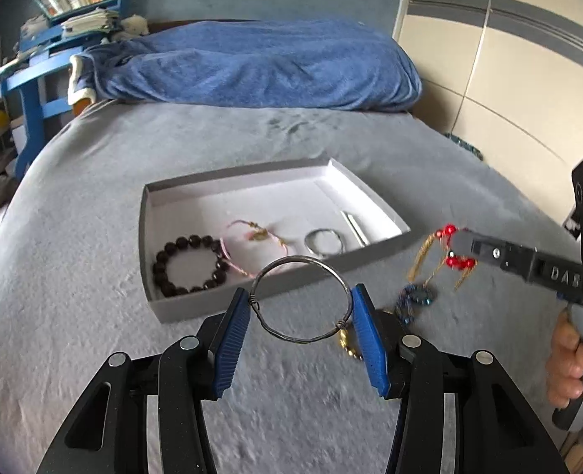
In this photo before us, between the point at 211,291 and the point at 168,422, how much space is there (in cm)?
15.3

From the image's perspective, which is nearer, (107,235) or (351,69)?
(107,235)

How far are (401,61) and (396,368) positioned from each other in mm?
1155

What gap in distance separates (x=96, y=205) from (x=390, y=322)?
15.55 inches

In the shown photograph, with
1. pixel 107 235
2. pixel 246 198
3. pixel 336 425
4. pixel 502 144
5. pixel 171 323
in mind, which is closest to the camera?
pixel 336 425

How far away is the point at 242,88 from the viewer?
0.752 metres

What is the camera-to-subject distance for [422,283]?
272 millimetres

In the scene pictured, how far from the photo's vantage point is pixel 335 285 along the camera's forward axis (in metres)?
0.258

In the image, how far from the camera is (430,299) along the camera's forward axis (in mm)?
252

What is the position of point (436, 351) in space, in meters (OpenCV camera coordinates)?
(0.046, 0.038, 0.068)

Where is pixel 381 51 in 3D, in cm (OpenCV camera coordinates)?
(35.4, -74.8, 78.9)

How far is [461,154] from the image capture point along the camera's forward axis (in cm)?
67.9

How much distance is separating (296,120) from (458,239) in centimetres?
61.2

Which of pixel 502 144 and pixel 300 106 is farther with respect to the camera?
pixel 502 144

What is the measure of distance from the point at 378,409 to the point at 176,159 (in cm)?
46.4

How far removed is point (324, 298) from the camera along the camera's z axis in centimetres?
24.5

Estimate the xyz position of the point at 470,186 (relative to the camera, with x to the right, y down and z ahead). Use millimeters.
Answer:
(438, -123, 511)

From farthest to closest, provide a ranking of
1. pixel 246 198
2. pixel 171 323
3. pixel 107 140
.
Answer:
1. pixel 107 140
2. pixel 246 198
3. pixel 171 323

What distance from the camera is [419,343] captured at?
7.2 cm

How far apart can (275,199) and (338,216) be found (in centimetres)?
9.0

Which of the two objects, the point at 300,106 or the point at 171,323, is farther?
the point at 300,106

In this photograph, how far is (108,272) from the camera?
224mm

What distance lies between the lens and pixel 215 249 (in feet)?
0.867
